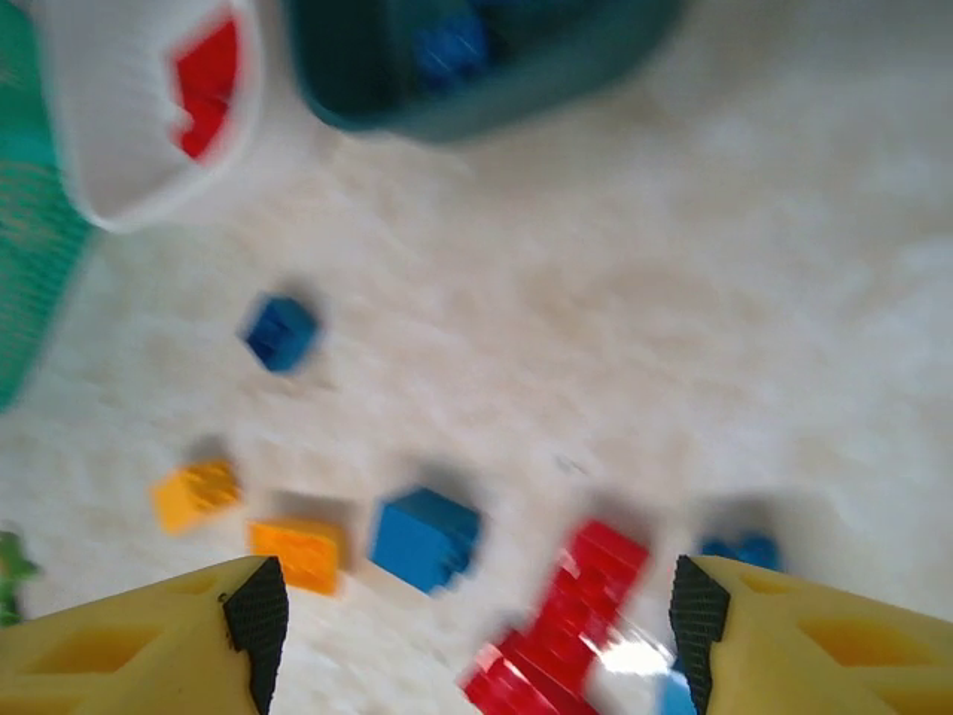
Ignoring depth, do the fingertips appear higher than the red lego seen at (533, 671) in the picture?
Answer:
Yes
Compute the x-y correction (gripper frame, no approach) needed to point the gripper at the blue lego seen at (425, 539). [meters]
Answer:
0.023 m left, 0.112 m down
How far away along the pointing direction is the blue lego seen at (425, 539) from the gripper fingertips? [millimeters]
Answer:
132 mm
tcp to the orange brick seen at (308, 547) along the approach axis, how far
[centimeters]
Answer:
16.9 cm
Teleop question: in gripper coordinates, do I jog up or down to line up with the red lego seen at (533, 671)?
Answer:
Down
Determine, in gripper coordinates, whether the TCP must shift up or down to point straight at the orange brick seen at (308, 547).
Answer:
Down
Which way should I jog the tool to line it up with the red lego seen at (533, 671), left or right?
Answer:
Right
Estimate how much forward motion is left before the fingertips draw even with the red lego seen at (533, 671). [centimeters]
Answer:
10.2 cm
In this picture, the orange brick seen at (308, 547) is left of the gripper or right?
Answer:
Left
